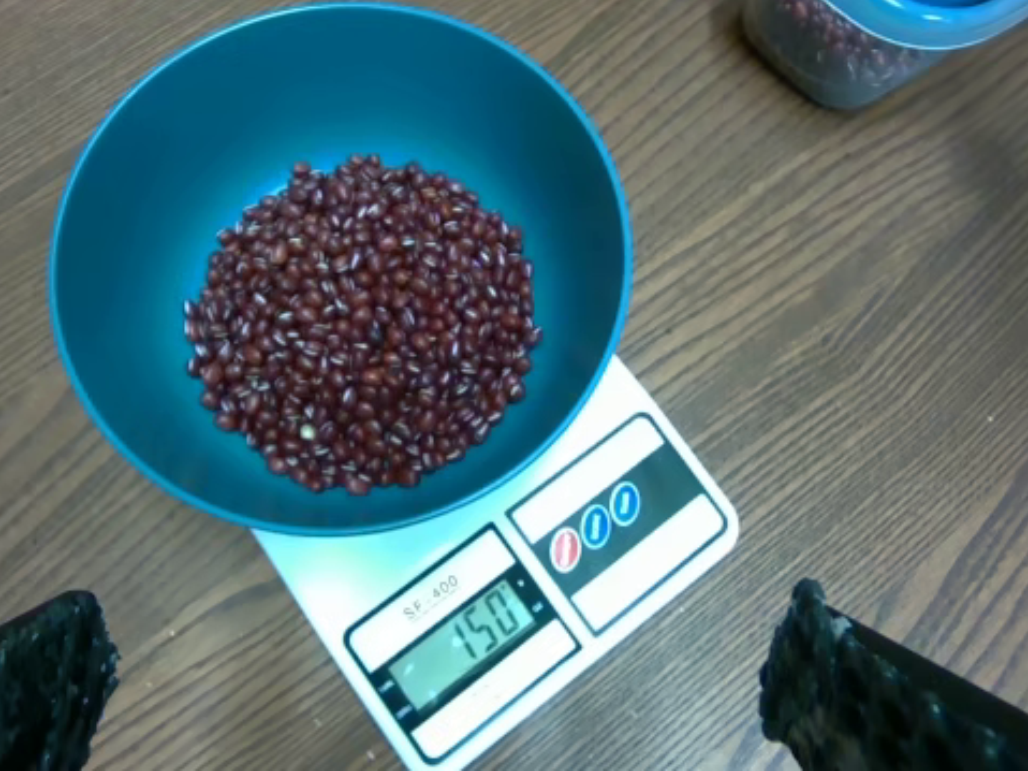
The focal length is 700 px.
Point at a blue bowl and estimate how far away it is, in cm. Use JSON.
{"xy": [316, 84], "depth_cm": 24.5}
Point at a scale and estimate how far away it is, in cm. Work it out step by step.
Position in the image: (471, 606)
Endpoints: (337, 664), (683, 441)
Apparent size = sqrt((683 - 337)^2 + (664 - 441)^2) = 412 px
Real size ≈ 15.4 cm
Distance = focal length * real size / apparent size = 700 * 15.4 / 412 = 26.2 cm
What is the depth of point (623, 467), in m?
0.267
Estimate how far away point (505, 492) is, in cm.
26.2
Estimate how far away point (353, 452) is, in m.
0.238
